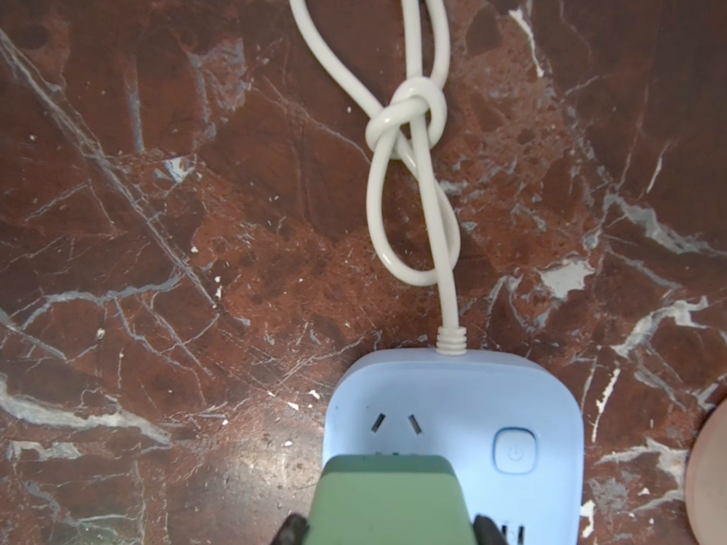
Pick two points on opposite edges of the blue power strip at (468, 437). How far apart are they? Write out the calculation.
Actual size ≈ 9.8 cm
Edges: (352, 364), (579, 507)
Size in the image = sqrt((579 - 352)^2 + (507 - 364)^2) = 268 px
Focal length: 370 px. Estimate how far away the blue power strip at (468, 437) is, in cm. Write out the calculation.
Distance = focal length * actual size / size in the image = 370 * 9.8 / 268 = 13.5 cm
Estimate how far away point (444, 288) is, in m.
0.14
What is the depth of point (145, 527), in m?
0.18
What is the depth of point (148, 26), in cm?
15.4
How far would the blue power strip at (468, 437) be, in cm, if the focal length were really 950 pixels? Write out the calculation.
Distance = focal length * actual size / size in the image = 950 * 9.8 / 268 = 34.7 cm
